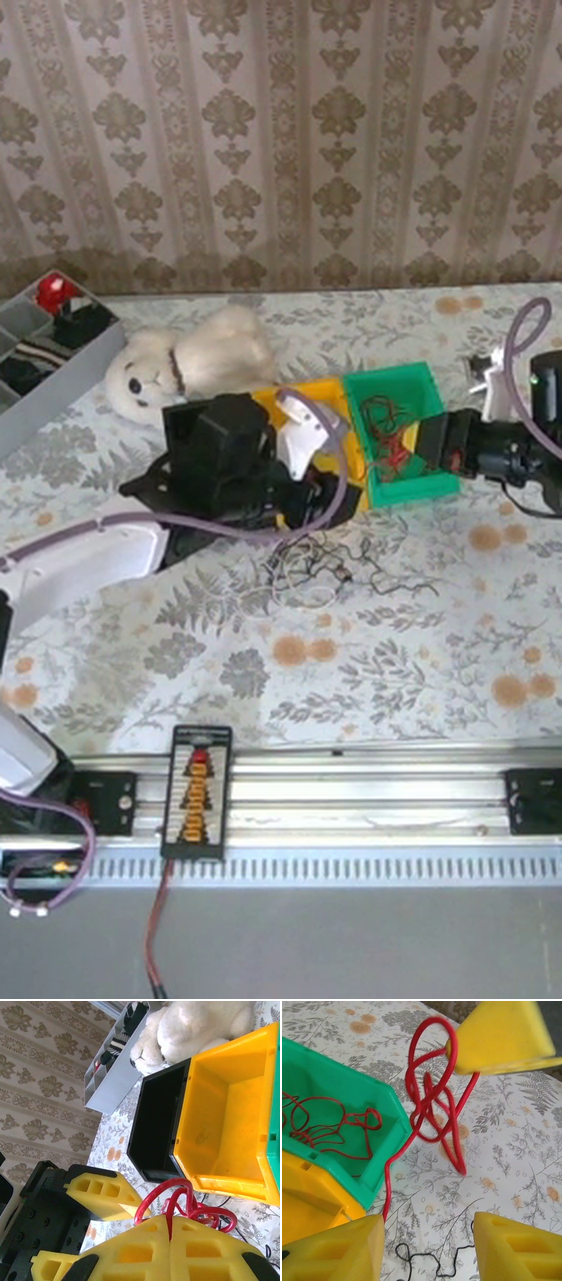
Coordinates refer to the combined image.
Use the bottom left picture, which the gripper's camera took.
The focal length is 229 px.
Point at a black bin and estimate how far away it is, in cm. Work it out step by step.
Location: (160, 1123)
Edge pixels: (154, 1182), (161, 1071)
Size in the image = sqrt((161 - 154)^2 + (1182 - 1071)^2) = 111 px
Actual size ≈ 18.3 cm
Distance from the camera = focal length * actual size / size in the image = 229 * 18.3 / 111 = 37.8 cm
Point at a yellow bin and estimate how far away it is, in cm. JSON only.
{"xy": [229, 1117], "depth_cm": 33.2}
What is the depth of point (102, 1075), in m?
0.628
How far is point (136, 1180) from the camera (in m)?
0.478
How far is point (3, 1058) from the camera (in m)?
0.616
